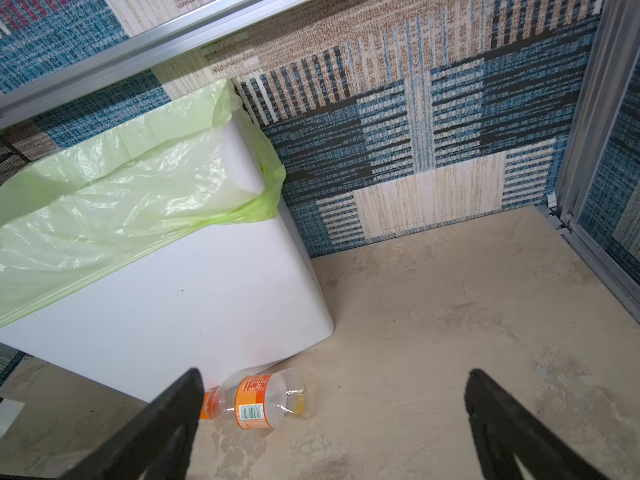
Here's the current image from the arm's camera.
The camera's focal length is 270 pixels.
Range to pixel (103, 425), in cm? Somewhere near 45.5cm.
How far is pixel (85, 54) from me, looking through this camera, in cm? Looks like 36.2cm.
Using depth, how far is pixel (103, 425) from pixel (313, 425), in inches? Best guess: 14.1in.
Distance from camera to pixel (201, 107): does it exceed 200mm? Yes.
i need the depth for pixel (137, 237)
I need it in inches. I'd say 9.1in.
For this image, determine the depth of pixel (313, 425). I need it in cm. Maybe 34.5cm.
